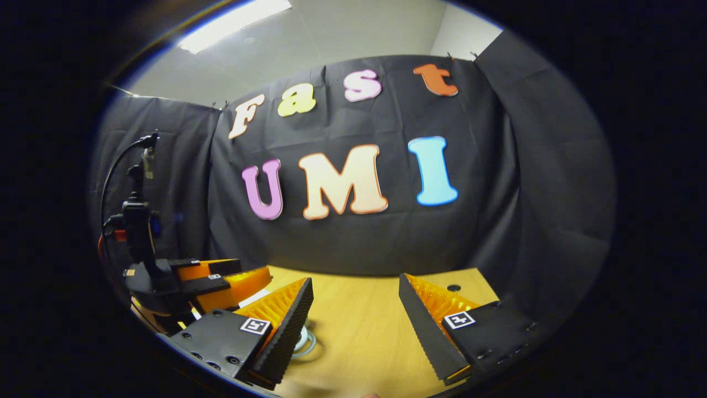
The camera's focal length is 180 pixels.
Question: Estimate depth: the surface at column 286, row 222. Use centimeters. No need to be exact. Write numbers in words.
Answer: Eighty-one centimetres

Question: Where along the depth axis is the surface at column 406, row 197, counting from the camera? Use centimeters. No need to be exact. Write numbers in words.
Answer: Seventy centimetres

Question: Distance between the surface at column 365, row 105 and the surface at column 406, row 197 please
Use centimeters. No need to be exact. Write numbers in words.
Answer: Fifty-two centimetres

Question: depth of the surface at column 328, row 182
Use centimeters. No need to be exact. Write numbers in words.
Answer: Seventy-six centimetres

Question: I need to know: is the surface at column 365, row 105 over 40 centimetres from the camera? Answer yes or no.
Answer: Yes

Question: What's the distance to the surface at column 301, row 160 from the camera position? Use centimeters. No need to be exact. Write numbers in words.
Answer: Seventy-seven centimetres

